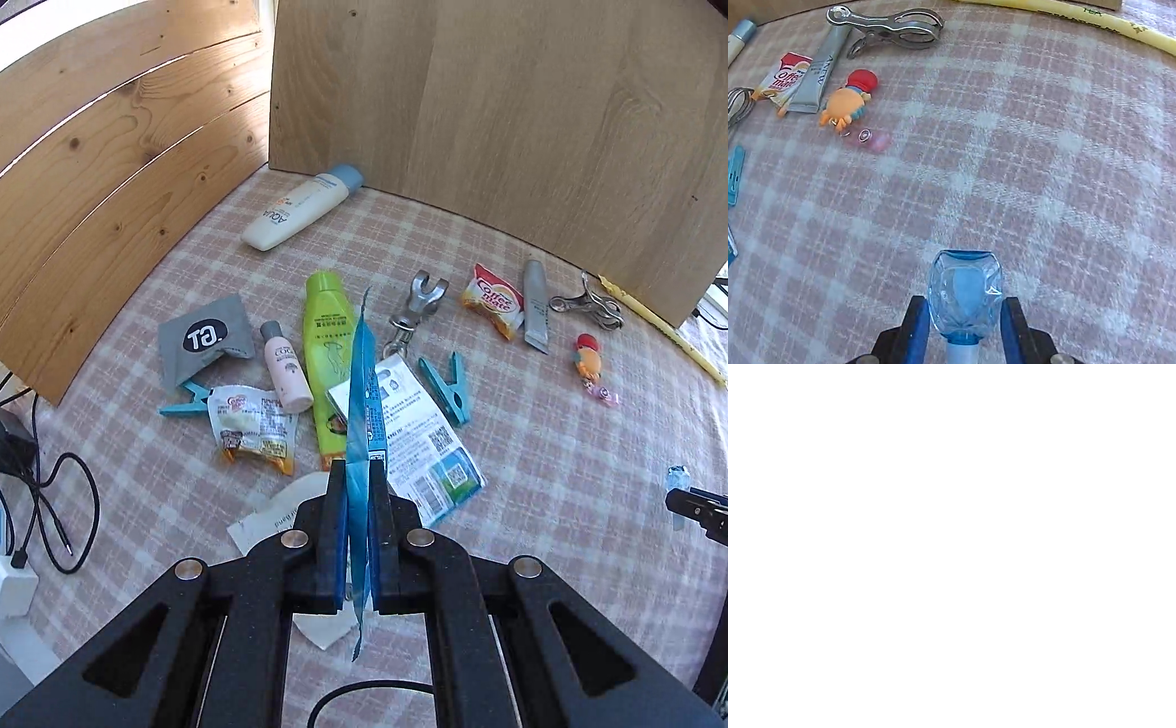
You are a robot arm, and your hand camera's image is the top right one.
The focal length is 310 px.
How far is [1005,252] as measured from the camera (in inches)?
5.48

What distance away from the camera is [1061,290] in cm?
12.6

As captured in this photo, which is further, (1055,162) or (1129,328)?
(1055,162)

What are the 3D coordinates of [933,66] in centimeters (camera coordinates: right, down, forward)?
(-1.2, -7.7, 19.2)

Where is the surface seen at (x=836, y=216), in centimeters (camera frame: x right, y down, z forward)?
(-6.8, 1.9, 17.1)

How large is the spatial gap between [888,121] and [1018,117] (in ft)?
0.257

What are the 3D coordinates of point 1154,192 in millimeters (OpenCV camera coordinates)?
(102, 2, 130)

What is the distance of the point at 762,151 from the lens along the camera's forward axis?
21.3 cm

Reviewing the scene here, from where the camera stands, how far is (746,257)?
18.2 centimetres

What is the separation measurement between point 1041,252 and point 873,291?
0.289 ft

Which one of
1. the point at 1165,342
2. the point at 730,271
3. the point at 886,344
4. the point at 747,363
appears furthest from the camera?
the point at 730,271

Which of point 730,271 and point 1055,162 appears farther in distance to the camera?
point 730,271

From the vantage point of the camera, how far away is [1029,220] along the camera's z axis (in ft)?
0.465

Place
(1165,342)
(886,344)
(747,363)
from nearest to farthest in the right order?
(886,344) → (1165,342) → (747,363)

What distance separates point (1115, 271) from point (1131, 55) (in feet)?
0.450

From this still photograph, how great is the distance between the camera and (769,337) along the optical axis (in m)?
0.155

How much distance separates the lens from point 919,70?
7.63 inches

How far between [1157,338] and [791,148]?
0.256 metres

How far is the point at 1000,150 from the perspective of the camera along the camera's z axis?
15.8 centimetres

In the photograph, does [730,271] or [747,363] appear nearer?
[747,363]

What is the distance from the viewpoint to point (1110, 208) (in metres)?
0.133

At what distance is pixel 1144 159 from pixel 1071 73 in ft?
0.218

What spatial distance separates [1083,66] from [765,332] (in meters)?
0.266
